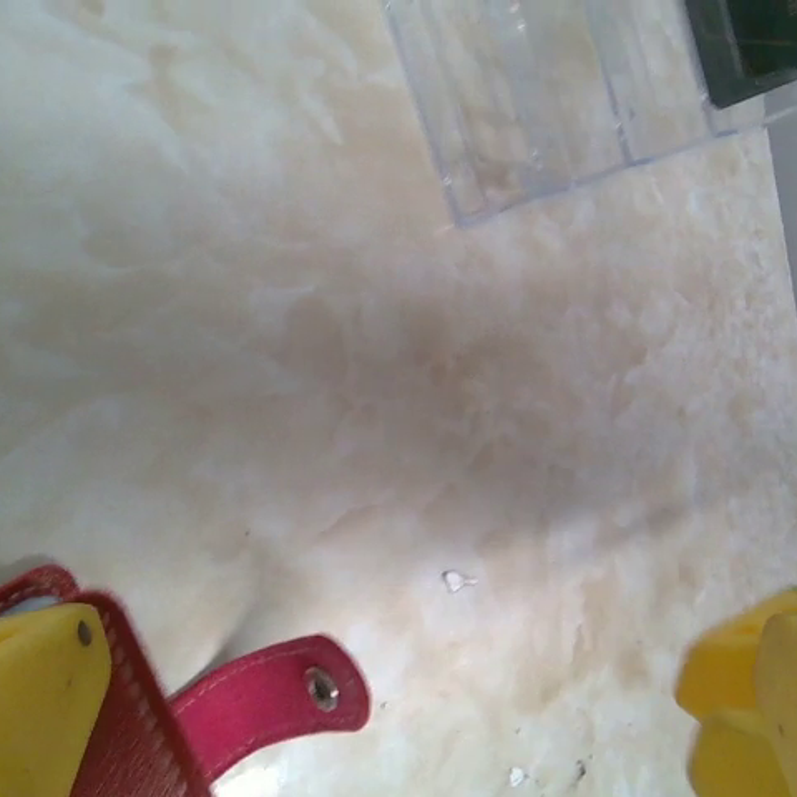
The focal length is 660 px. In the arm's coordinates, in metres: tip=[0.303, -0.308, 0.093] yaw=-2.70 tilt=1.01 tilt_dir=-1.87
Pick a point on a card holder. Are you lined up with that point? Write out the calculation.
Card holder: pixel (138, 748)
Spot straight below the gripper: (175, 607)
Gap right in the picture: about -0.011 m
Gap up in the picture: about -0.025 m
Picture right, in the arm's axes = (cos(yaw), sin(yaw)) = (cos(-2.70), sin(-2.70)) = (-0.904, -0.427)
Picture up, in the arm's axes = (-sin(yaw), cos(yaw)) = (0.427, -0.904)
Move = gap right * picture right + gap up * picture up = -0.011 * (-0.904, -0.427) + (-0.025) * (0.427, -0.904) = (-0.001, 0.027) m
Target = tip + move = (0.303, -0.308) + (-0.001, 0.027) = (0.302, -0.281) m
Length of the move = sqrt((-0.001)^2 + 0.027^2) = 0.027 m
Lined up (within 0.02 m)? 0.027 >= 0.02, so no
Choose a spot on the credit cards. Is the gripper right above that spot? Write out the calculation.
Credit cards: pixel (777, 42)
Spot straight below the gripper: (175, 607)
Gap right in the picture: about 0.148 m
Gap up in the picture: about 0.184 m
Picture right, in the arm's axes = (cos(yaw), sin(yaw)) = (cos(-2.70), sin(-2.70)) = (-0.904, -0.427)
Picture up, in the arm's axes = (-sin(yaw), cos(yaw)) = (0.427, -0.904)
Move = gap right * picture right + gap up * picture up = 0.148 * (-0.904, -0.427) + 0.184 * (0.427, -0.904) = (-0.055, -0.230) m
Target = tip + move = (0.303, -0.308) + (-0.055, -0.230) = (0.248, -0.538) m
Length of the move = sqrt((-0.055)^2 + (-0.230)^2) = 0.236 m
Lined up (within 0.02 m)? 0.236 >= 0.02, so no
